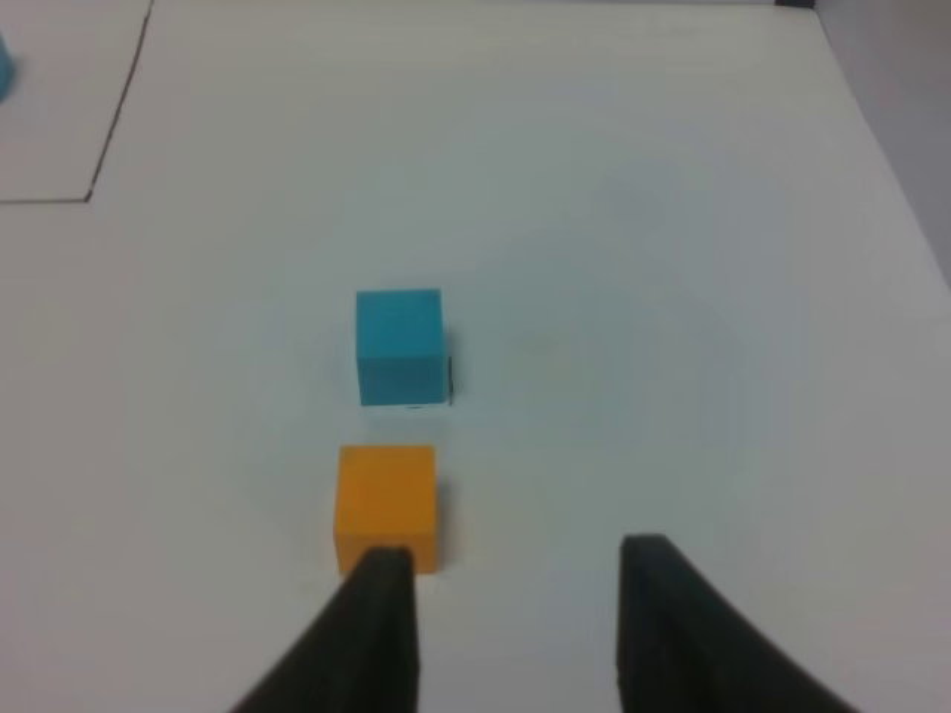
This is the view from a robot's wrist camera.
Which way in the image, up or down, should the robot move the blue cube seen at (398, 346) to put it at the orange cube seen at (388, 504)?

Down.

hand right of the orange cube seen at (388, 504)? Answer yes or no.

Yes.

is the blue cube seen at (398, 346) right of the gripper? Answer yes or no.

No.

